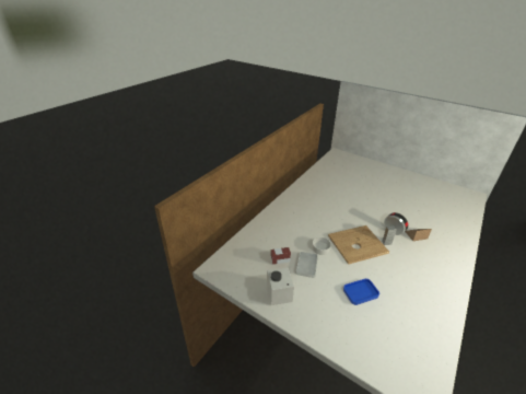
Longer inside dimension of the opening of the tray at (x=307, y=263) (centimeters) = 9.4
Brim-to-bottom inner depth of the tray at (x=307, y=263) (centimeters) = 0.9
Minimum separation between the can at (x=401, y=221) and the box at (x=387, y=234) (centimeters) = 4.3
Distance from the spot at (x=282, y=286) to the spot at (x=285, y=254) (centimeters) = 16.1
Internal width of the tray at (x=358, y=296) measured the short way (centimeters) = 6.4
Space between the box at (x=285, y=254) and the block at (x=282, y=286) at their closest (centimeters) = 8.4
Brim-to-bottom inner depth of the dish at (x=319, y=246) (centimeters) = 2.2
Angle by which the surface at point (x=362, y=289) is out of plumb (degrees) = 89
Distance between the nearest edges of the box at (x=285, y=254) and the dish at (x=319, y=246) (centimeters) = 9.7
